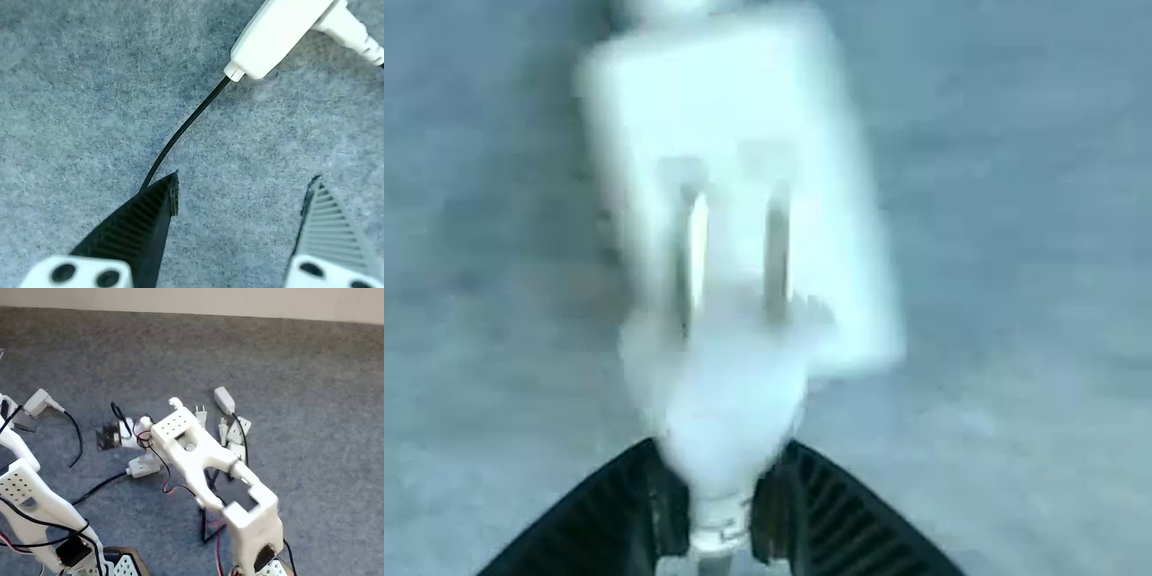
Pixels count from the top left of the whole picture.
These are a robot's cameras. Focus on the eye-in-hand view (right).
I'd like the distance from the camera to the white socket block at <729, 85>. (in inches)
4.2 inches
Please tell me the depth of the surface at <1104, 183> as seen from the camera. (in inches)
5.0 inches
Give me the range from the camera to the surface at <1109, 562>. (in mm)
156 millimetres
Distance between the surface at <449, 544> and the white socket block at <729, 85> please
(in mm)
102 millimetres
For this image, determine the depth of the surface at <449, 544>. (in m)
0.150 metres
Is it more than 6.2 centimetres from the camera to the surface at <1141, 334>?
yes
